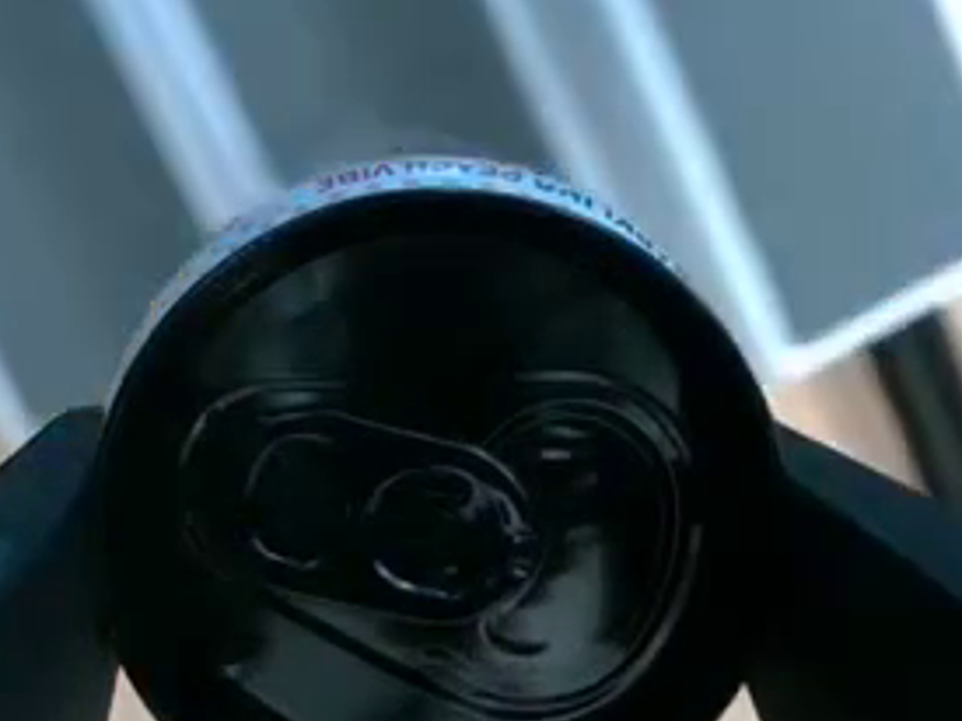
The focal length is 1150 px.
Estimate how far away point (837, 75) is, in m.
0.236
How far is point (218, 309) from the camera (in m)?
0.090
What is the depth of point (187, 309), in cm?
9.0
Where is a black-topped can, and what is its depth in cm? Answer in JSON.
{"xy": [442, 474], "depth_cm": 9.1}
